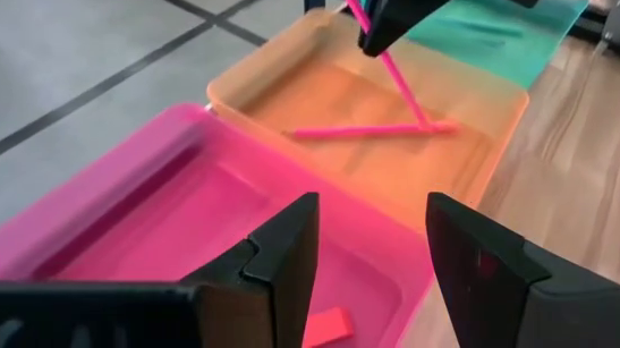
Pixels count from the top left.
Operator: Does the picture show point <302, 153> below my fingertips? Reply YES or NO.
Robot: NO.
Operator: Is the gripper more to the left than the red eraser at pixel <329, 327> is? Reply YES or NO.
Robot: NO
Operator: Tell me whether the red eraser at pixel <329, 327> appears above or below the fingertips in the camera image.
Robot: The red eraser at pixel <329, 327> appears below the fingertips in the camera image.
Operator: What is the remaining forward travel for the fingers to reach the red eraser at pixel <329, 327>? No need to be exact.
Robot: About 11 cm along the axis.
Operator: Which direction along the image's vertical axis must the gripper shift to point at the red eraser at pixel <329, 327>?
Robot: Move the hand down.
